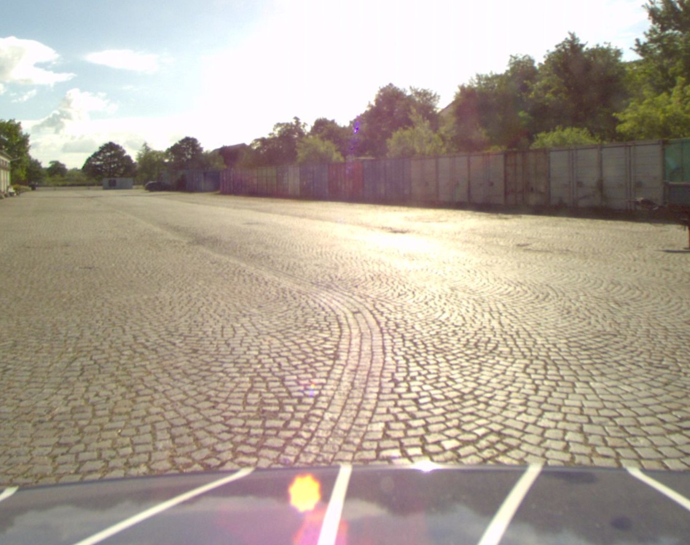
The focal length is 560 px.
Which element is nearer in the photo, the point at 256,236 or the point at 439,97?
the point at 256,236

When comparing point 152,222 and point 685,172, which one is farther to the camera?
point 152,222

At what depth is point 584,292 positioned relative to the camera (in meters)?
8.01

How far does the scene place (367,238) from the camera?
51.1 ft

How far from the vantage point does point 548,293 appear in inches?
313

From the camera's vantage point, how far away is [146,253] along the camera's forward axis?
44.1 ft

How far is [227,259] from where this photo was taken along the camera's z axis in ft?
41.2

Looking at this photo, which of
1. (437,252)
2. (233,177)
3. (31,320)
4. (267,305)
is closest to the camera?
(31,320)

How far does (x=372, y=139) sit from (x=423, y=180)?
132 ft

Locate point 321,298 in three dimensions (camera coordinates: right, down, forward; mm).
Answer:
(-328, 332, 8246)

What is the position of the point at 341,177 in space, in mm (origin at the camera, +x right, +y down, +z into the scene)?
(-198, -6704, 38236)

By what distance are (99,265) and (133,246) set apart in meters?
3.79

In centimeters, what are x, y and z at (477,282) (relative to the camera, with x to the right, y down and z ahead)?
(209, 12, 890)

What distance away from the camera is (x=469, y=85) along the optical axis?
2209 inches

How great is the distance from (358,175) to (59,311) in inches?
1181

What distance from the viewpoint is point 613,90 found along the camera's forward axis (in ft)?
133

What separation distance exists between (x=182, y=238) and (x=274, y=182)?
1313 inches

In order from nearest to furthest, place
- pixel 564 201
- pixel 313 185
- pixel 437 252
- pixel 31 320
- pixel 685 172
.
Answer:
pixel 31 320 → pixel 437 252 → pixel 685 172 → pixel 564 201 → pixel 313 185

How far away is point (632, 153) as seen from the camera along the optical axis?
1914 cm

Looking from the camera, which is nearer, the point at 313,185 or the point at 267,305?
the point at 267,305

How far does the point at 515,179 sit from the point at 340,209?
8695mm

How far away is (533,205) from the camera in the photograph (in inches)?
922

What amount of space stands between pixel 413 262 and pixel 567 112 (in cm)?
4028
